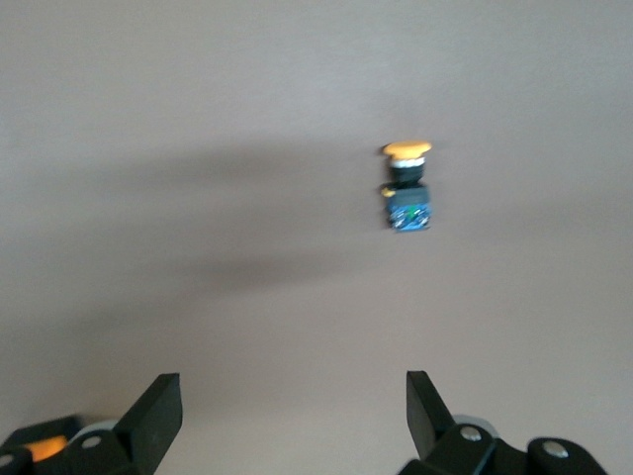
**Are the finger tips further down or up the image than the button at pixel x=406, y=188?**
down

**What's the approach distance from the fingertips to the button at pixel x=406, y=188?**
approximately 182 mm

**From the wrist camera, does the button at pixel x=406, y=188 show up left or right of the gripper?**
right

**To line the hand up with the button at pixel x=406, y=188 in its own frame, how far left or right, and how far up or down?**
right: 90 mm / up: 83 mm

